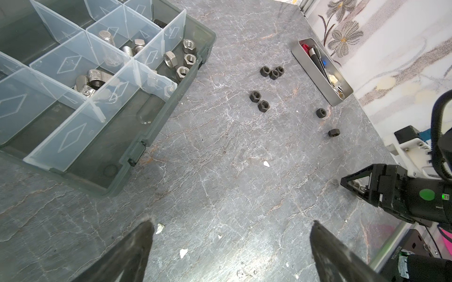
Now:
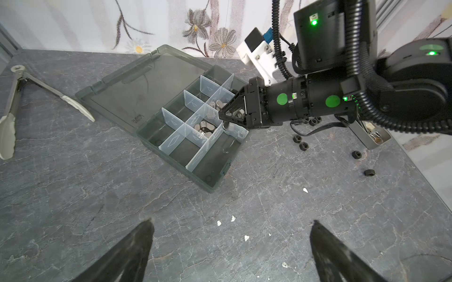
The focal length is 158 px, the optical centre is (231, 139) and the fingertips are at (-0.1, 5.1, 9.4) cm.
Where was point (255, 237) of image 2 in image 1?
[197, 248]
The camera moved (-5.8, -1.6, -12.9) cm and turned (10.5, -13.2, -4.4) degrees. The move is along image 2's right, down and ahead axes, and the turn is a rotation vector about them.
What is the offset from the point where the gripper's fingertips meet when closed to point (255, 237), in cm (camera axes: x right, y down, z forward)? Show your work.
Match in image 1: (197, 248)
Lens distortion: small
Corrected for the turn = (197, 248) rotated by (-10.5, 13.2, 4.4) degrees = (221, 291)
Disparity in y = 291 − 237 = 54 px
Pixels from centre = 291 − 139 = 152 px
Depth = (focal length × move down − pixels from centre × move ahead) / disparity = (158 × (-1.6) − 152 × (-12.9)) / 54 = (-252.8 − (-1960.8)) / 54 = 1708 / 54 = 31.6 cm
Right of the camera ≈ 4.9 cm
Down from the camera ≈ 18.5 cm
From the fingertips = (right, down, depth) − fingertips = (4.9, 18.5, 31.6) − (-0.1, 5.1, 9.4) = (5.0, 13.4, 22.2) cm
Would closing now pinch that exact spot? no
